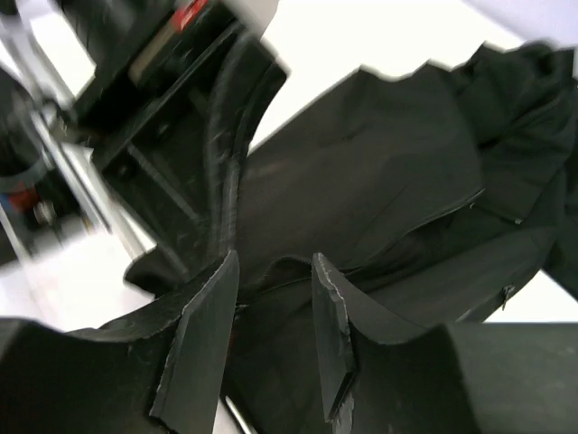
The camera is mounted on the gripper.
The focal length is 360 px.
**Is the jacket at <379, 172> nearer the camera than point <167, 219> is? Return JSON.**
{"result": false}

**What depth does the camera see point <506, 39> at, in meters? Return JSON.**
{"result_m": 0.628}

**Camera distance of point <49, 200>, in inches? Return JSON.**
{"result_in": 15.9}

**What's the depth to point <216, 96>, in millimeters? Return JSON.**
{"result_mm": 149}

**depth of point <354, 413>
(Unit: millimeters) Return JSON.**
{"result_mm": 71}

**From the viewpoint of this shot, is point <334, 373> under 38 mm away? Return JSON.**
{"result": false}

